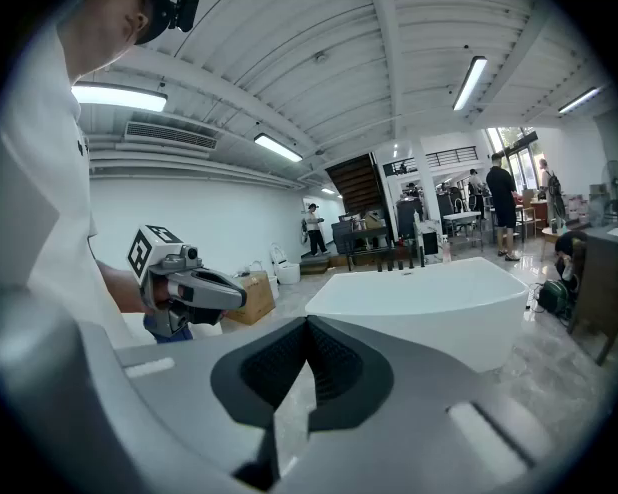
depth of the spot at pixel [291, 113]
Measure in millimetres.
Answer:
1859
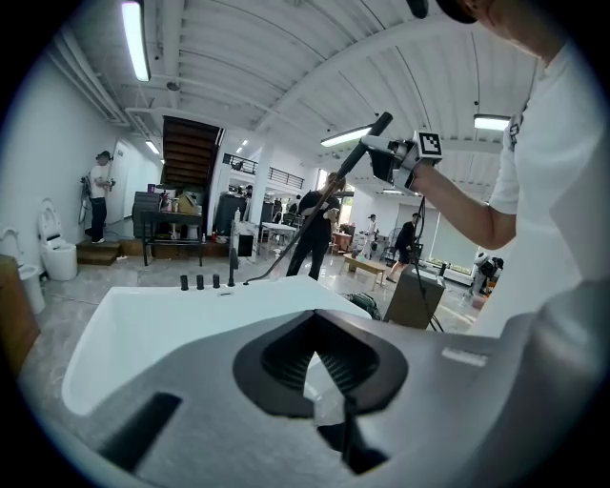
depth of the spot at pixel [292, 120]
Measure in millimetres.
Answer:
2106
